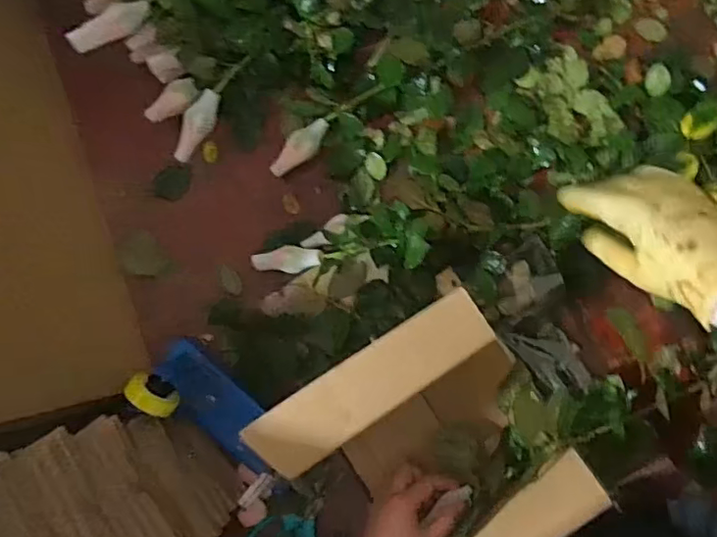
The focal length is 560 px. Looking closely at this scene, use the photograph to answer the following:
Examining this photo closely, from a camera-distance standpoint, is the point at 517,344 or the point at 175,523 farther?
the point at 517,344

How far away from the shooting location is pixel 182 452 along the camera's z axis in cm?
61.9

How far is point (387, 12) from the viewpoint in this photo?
2.264ft

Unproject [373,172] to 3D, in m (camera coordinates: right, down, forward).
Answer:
(0.022, -0.115, 0.684)

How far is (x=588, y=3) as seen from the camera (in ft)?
2.101

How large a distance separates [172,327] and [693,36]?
0.711 m

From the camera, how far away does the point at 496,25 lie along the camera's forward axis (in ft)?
2.135

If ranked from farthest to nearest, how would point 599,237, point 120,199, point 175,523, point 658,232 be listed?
point 120,199
point 175,523
point 599,237
point 658,232

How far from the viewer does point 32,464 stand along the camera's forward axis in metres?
0.479

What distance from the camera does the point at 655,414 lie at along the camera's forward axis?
1.729 ft

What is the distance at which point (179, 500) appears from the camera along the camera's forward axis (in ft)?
1.852

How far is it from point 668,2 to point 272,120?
50.2cm

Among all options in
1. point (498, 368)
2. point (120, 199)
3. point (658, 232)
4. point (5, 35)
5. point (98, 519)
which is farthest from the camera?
point (5, 35)

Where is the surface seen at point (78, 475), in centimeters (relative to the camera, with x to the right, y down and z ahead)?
(-22.9, 17.5, 50.1)

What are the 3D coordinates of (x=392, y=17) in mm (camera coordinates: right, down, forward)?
(47, -307, 693)

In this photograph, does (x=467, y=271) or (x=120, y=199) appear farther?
(x=120, y=199)

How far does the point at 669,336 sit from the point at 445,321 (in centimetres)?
32.6

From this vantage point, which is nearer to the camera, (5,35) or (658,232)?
(658,232)

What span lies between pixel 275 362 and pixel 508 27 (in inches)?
18.86

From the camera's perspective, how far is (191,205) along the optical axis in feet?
2.473

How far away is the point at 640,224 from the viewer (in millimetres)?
396

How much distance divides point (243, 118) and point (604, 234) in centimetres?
46.5

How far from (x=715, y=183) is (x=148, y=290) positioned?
2.151ft
